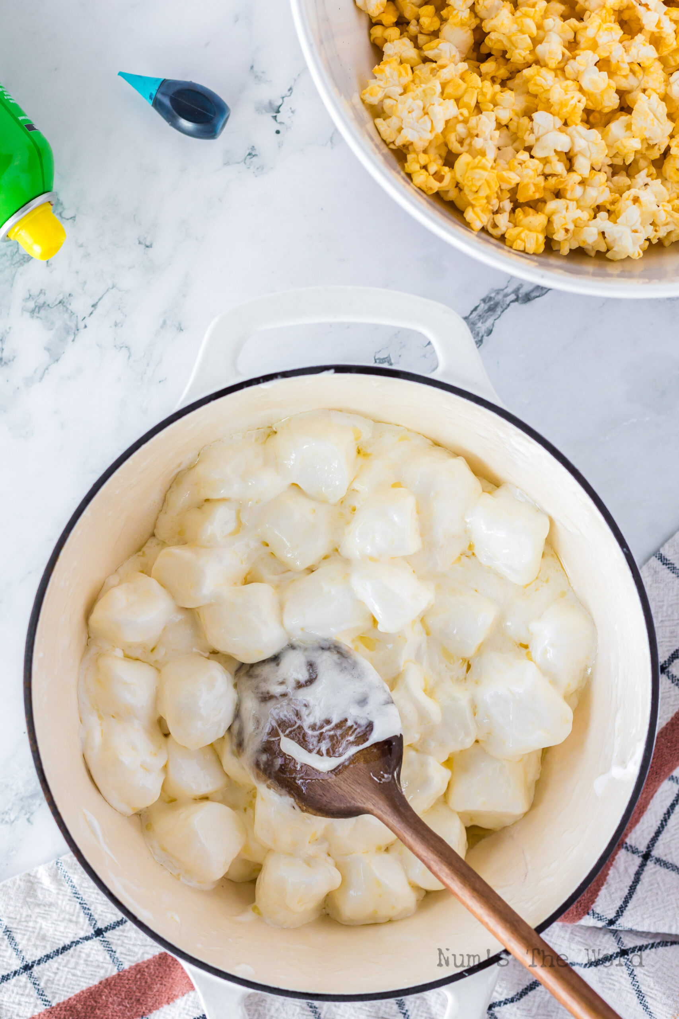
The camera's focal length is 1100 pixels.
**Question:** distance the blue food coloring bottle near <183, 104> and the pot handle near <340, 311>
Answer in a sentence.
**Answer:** It's about 14.9 centimetres.

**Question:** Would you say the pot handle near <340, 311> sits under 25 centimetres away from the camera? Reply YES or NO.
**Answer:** NO

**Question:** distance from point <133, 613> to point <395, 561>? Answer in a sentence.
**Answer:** It's about 12.4 centimetres.

